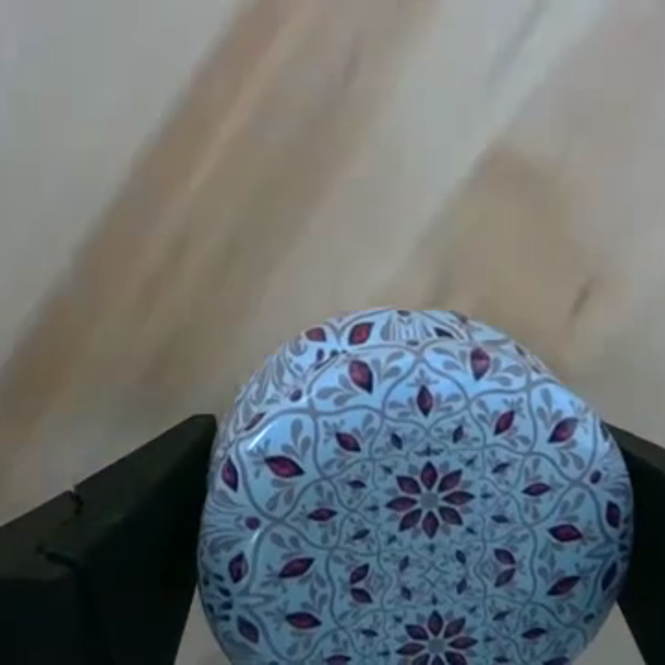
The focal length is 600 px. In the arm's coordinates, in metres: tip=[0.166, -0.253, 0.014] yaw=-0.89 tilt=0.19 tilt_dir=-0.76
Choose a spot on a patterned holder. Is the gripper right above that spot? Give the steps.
Patterned holder: pixel (416, 484)
Where the gripper would land: (398, 443)
Error right in the image ≈ -0.004 m
Error up in the image ≈ 0.007 m (measured in the arm's xy plane; from this camera angle, the point appears below the landing spot)
Image right, in the arm's axes = (cos(yaw), sin(yaw)) = (cos(-0.89), sin(-0.89)) = (0.629, -0.777)
Image up, in the arm's axes = (-sin(yaw), cos(yaw)) = (0.777, 0.629)
Move = error right × image right + error up × image up = -0.004 × (0.629, -0.777) + 0.007 × (0.777, 0.629) = (0.003, 0.008) m
Target = tip + move = (0.166, -0.253) + (0.003, 0.008) = (0.169, -0.245) m
Length of the move = √(0.003² + 0.008²) = 0.009 m
Lined up (within 0.02 m)? 0.009 < 0.02, so yes
